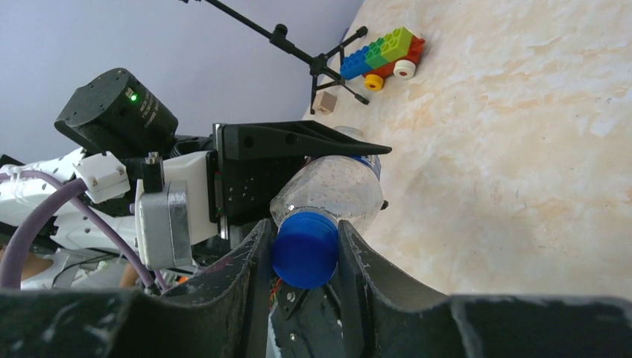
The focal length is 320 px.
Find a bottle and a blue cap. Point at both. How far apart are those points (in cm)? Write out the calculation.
Bottle: at (332, 193), depth: about 18.1 cm
Blue cap: at (305, 242), depth: about 13.5 cm
Difference across the image: about 2.3 cm
Depth difference = 18.1 - 13.5 = 4.6 cm
Straight-line distance = sqrt(difference across the image^2 + depth difference^2) = sqrt(2.3^2 + 4.6^2) = 5.1 cm
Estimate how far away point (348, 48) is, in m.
0.643
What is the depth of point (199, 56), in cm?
65.5
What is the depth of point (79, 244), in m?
0.448
